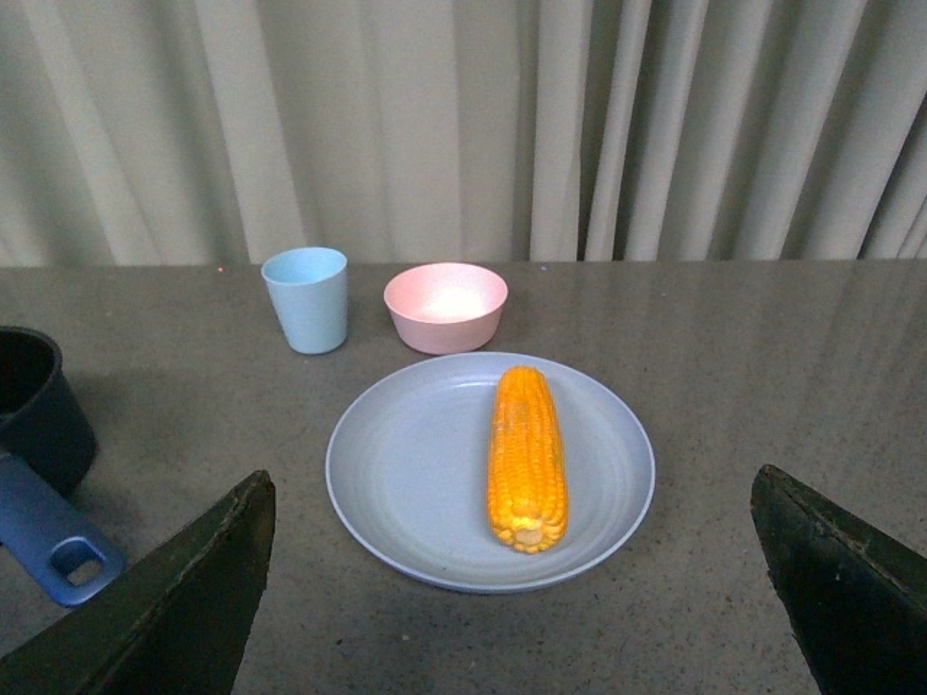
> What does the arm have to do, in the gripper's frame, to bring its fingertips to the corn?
Right 2.8 cm, then down 16.9 cm, then forward 17.9 cm
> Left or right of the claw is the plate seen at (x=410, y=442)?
Left
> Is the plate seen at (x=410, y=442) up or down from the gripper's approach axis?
Down
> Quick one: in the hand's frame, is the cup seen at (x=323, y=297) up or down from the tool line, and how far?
Down 14.3 cm
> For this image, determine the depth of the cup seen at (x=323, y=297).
Around 51.2 cm
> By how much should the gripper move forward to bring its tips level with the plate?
Around 26.8 cm
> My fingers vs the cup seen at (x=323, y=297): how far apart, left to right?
Left 13.4 cm
